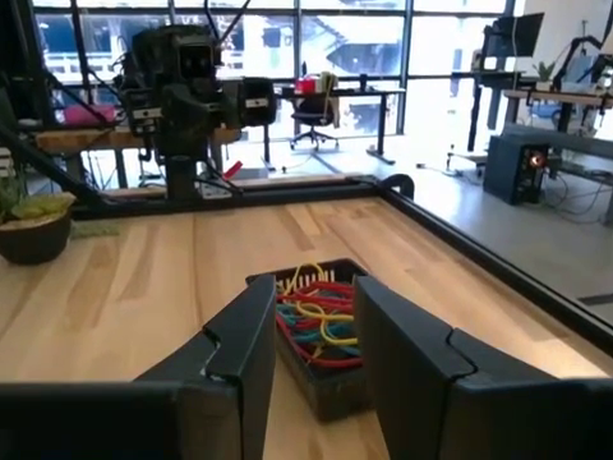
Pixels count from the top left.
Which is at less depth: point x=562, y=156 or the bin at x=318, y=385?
the bin at x=318, y=385

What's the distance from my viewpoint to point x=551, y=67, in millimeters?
3581 millimeters

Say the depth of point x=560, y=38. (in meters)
4.006 meters

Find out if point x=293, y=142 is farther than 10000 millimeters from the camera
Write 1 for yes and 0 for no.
0

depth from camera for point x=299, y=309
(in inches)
13.5 inches

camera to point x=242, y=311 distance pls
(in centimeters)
8.2 centimeters

